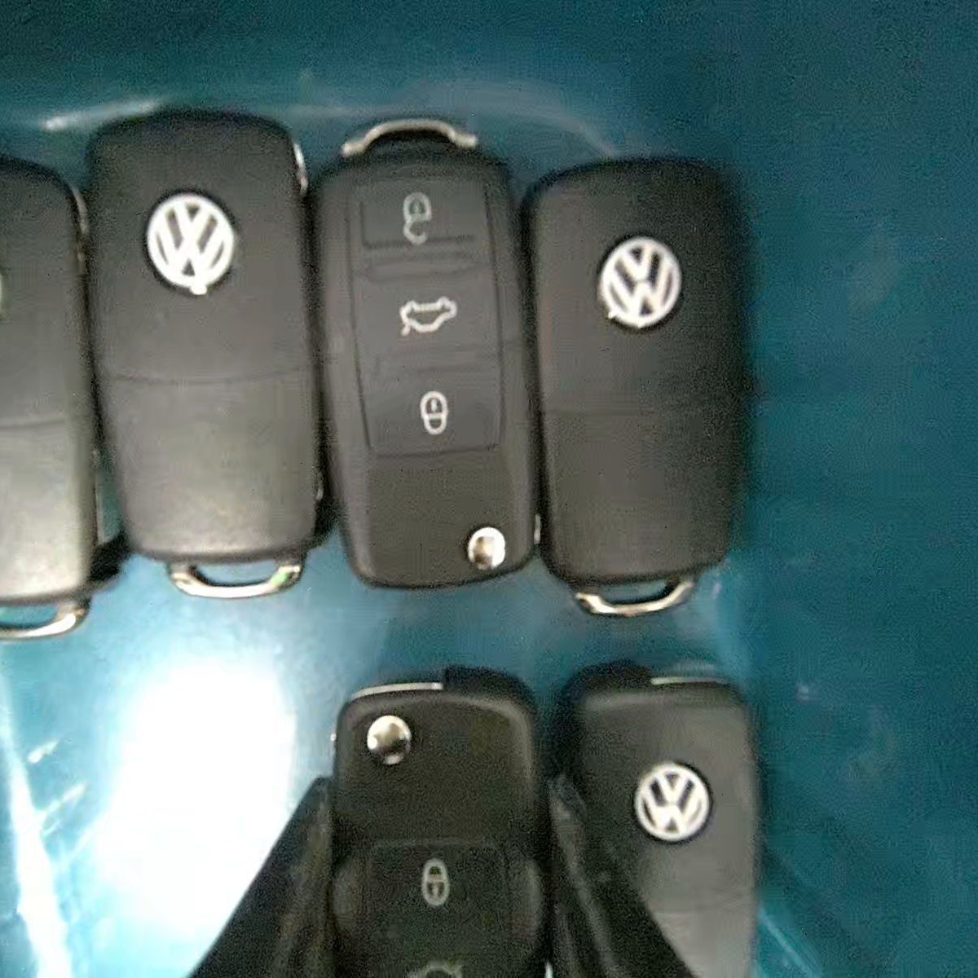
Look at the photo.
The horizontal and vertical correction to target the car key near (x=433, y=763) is 0.2 inches left and 0.8 inches up.
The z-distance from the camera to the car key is 3.1 inches.
